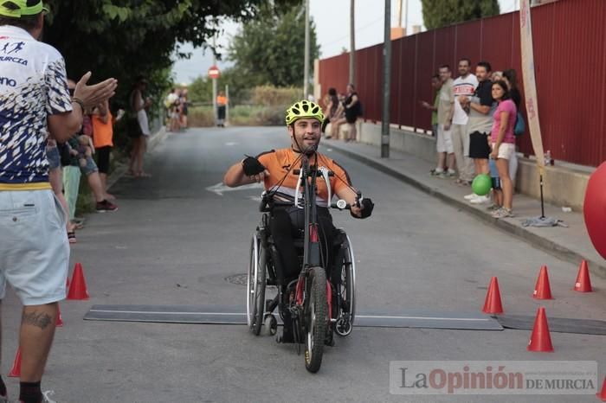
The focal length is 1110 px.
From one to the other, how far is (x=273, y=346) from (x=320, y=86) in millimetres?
40987

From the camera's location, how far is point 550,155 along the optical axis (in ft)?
52.1

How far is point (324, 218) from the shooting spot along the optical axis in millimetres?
6992

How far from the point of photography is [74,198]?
1263 cm

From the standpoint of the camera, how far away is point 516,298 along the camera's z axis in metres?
9.08

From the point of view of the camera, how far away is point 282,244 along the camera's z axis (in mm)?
6941

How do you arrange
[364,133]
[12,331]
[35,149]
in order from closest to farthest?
1. [35,149]
2. [12,331]
3. [364,133]

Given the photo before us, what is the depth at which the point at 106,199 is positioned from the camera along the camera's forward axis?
15.7 m

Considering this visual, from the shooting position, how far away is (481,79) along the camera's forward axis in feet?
51.3

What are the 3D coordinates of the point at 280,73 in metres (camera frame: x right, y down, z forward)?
(-1.59, -9.25, 79.56)

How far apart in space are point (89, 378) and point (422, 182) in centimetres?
1332

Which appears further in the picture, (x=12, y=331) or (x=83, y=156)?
(x=83, y=156)

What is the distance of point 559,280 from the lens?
10094 mm

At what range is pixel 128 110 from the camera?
20672mm

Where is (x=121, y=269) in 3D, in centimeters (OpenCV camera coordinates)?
(-167, 62, 1016)

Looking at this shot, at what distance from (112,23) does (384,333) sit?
9428 mm

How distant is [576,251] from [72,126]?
7231 mm

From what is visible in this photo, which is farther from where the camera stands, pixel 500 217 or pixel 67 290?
pixel 500 217

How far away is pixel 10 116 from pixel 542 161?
9.36 m

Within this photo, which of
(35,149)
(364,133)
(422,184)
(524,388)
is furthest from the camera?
(364,133)

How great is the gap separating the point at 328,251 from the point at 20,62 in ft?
8.51

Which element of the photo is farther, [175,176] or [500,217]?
[175,176]

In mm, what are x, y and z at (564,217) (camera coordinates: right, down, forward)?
(3264, 200, 13773)
